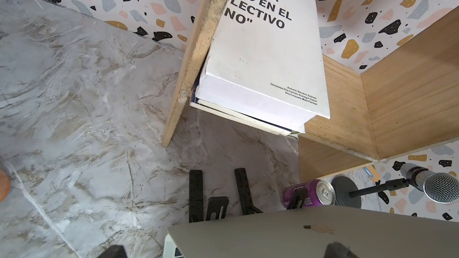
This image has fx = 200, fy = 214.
From the viewpoint of this photo, the purple can is 0.419 metres away.
Measured against the claw, the purple can lies right.
